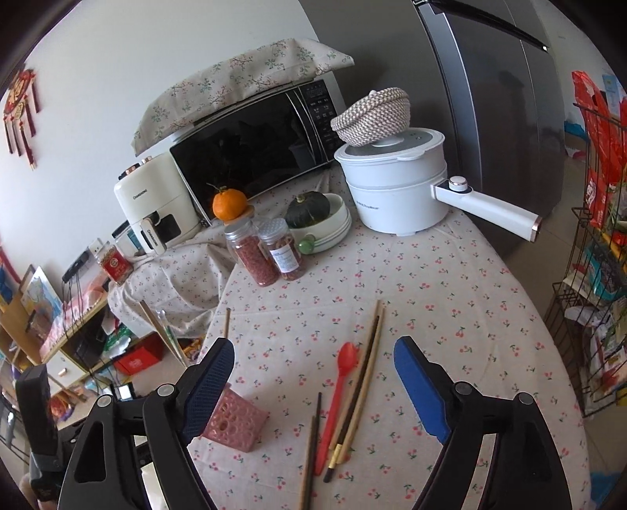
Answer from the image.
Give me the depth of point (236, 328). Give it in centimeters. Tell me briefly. The distance between the lens and point (236, 328) is 44.9 cm.
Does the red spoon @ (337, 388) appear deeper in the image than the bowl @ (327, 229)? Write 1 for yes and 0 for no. 0
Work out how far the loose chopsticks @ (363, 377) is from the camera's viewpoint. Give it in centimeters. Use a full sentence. The camera sees the loose chopsticks @ (363, 377) at a depth of 29.6 cm.
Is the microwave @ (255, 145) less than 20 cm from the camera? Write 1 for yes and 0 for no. 0
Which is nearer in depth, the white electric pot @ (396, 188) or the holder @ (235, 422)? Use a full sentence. Of the white electric pot @ (396, 188) and the holder @ (235, 422), the lower depth value goes to the holder.
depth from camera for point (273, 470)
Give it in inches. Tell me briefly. Point (273, 470) sits 9.0 in from the camera.
